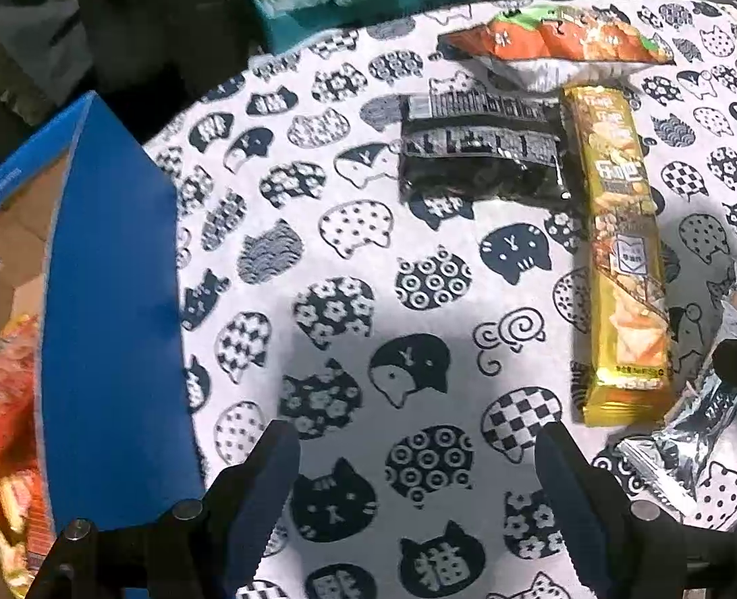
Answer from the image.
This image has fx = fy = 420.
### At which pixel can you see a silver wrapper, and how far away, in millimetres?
(x=688, y=431), 133 mm

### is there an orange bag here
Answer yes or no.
Yes

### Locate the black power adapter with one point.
Not found

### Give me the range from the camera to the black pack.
214 mm

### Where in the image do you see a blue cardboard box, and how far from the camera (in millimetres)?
(x=108, y=307), 170 mm

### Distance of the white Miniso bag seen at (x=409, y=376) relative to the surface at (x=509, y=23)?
White Miniso bag not visible

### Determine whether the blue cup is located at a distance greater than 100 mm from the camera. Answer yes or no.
Not in view

